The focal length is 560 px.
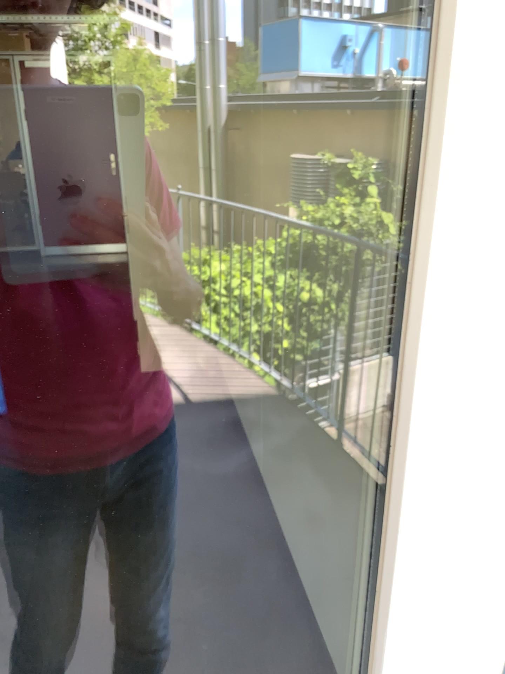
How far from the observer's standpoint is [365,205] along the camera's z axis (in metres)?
1.08

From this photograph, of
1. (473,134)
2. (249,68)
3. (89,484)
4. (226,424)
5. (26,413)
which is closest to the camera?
(473,134)

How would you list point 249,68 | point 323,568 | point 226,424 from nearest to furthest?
point 323,568 < point 249,68 < point 226,424

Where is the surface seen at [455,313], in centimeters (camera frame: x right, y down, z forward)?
(14, -1, 38)

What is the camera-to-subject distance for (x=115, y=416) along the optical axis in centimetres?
103

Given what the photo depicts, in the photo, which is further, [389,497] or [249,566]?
[249,566]

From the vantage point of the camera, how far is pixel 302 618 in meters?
1.82

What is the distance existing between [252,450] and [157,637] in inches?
41.7

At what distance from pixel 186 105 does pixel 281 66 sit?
5.36ft

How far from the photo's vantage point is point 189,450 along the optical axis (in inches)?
109

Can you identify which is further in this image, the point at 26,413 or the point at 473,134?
the point at 26,413

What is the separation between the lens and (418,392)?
40 centimetres

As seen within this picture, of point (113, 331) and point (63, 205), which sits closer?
point (63, 205)

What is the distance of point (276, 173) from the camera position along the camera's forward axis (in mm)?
1763

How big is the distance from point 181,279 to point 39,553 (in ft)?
1.97

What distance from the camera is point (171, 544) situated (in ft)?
6.75

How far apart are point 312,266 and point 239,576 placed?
3.82 ft

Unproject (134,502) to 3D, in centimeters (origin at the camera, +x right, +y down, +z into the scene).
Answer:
(-24, 35, 114)

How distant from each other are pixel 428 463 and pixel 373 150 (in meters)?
0.80

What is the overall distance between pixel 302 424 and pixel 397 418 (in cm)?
137

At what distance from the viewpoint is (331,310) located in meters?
1.43

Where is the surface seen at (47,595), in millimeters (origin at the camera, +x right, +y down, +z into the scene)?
(-413, 537, 1144)

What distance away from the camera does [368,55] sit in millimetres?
1054
